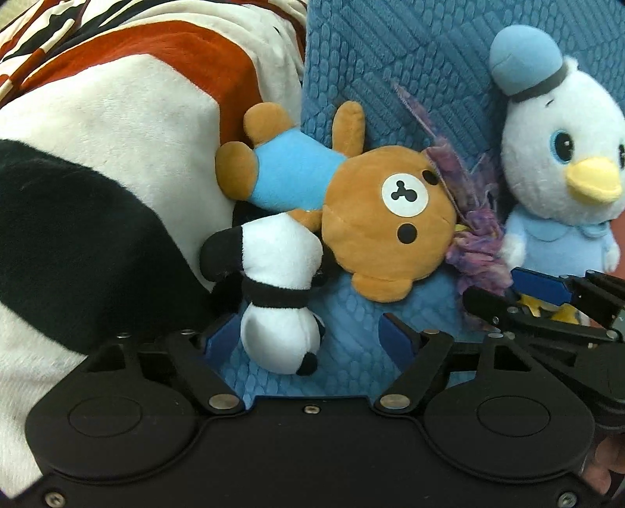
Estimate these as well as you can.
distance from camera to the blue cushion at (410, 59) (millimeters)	202
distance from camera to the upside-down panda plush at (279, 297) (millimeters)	180
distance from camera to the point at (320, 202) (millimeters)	233
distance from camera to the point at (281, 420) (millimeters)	56
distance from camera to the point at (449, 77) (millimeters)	203
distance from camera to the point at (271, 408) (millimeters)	61
